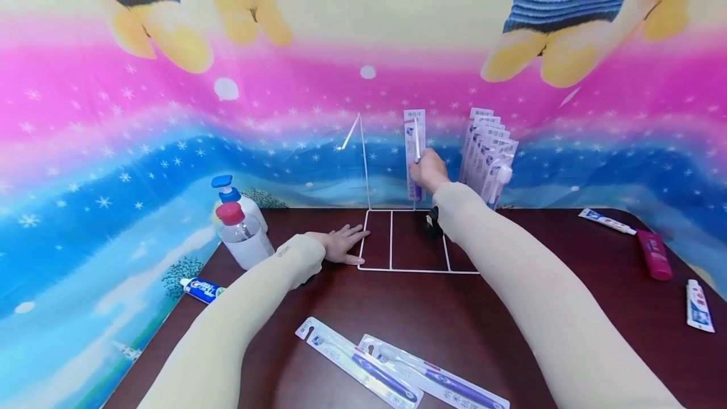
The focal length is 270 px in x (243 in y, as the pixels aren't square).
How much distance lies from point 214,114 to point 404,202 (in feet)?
1.560

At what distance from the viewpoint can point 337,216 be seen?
0.887 meters

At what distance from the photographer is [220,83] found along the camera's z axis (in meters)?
0.462

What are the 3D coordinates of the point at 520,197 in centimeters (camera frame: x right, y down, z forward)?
(37.4, -2.1, 67.1)

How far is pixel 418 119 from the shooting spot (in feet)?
1.707

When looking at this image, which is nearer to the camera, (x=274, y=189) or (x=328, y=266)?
(x=328, y=266)

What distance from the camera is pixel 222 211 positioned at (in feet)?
1.626

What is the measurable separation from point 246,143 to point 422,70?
37.2cm

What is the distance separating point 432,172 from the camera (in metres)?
0.466

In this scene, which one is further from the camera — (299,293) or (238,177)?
(238,177)

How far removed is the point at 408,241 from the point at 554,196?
0.380m

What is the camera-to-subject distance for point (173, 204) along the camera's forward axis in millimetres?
540

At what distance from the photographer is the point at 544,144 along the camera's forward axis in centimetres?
58.3

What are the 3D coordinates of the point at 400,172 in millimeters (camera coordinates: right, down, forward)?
(76, -88, 661)

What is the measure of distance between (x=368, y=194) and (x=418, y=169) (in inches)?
9.30

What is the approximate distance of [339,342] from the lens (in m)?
0.452

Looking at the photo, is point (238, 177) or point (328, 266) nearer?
point (328, 266)

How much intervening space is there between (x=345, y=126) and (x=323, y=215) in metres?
0.403

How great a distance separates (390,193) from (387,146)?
0.483ft

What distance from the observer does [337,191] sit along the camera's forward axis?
26.93 inches

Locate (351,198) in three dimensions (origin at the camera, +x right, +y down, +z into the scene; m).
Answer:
(-0.045, -0.017, 0.712)
